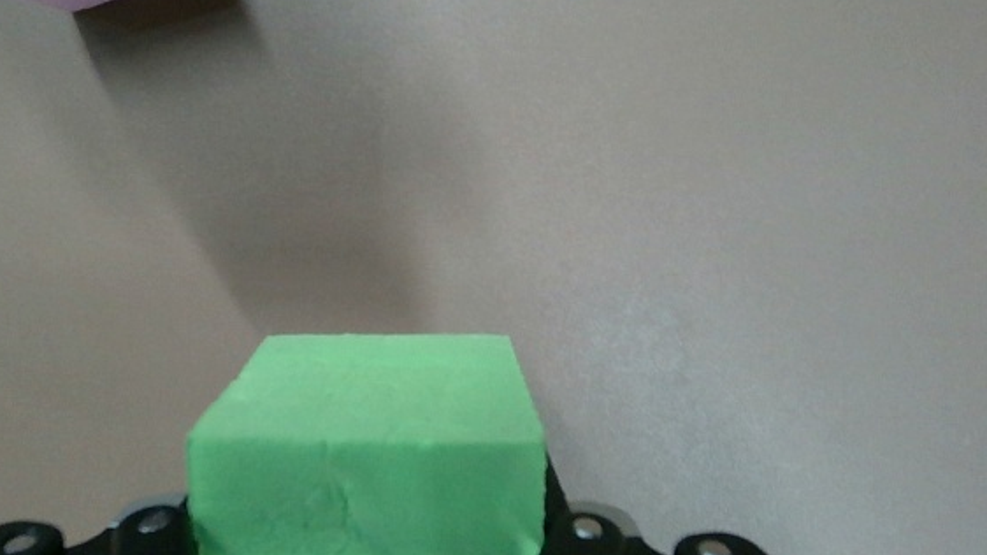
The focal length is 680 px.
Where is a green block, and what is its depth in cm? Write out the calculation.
Pixel: (367, 469)
Edges: (190, 488), (543, 488)
Span in the image = 543 − 190 = 353 px
True span ≈ 5.7 cm
Depth = focal length × true span / span in the image = 680 × 5.7 / 353 = 11.0 cm
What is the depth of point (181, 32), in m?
0.240
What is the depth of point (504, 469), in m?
0.108
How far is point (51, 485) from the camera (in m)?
0.270
